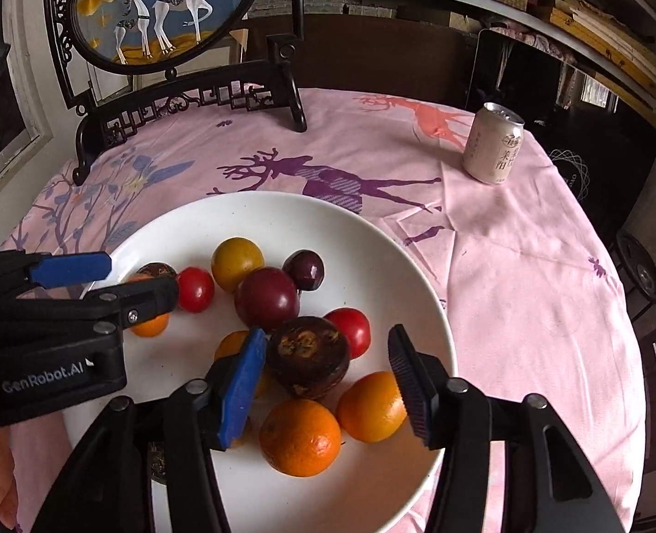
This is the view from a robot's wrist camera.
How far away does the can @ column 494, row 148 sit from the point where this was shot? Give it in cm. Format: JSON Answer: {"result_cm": 25.5}
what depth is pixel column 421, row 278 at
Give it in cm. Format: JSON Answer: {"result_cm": 16.9}
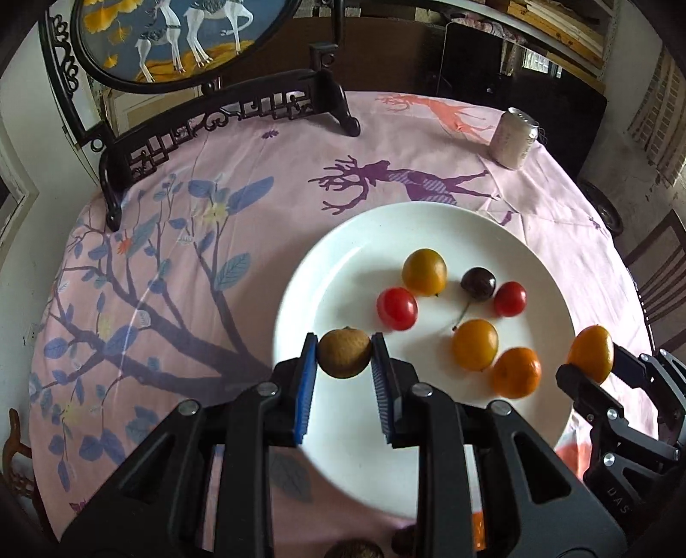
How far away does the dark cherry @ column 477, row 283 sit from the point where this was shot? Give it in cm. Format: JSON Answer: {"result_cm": 19.3}
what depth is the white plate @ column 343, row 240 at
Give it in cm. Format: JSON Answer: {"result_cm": 20.7}
